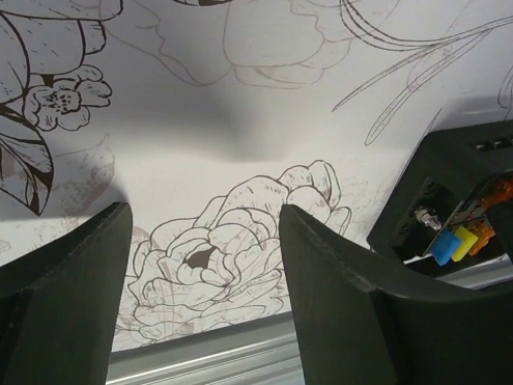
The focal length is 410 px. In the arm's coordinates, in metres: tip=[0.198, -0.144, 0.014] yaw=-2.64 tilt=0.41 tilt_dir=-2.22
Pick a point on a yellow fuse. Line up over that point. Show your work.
Yellow fuse: at (463, 234)
Where the gripper would land: (181, 190)
Gap right in the image ≈ 0.143 m
Gap up in the image ≈ -0.057 m
Image right, in the arm's axes = (cos(yaw), sin(yaw)) = (cos(-2.64), sin(-2.64)) = (-0.877, -0.481)
Image up, in the arm's axes = (-sin(yaw), cos(yaw)) = (0.481, -0.877)
Move = gap right × image right + gap up × image up = 0.143 × (-0.877, -0.481) + (-0.057) × (0.481, -0.877) = (-0.153, -0.019) m
Goal = tip + move = (0.198, -0.144) + (-0.153, -0.019) = (0.045, -0.163) m
Distance to move = √((-0.153)² + (-0.019)²) = 0.154 m
Already lined up (within 0.02 m)? 0.154 ≥ 0.02, so no
